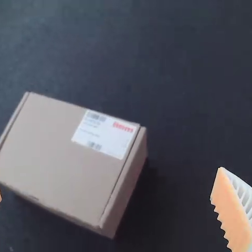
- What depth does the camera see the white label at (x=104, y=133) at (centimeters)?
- About 34.2 cm
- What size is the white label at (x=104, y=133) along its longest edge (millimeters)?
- About 66 mm
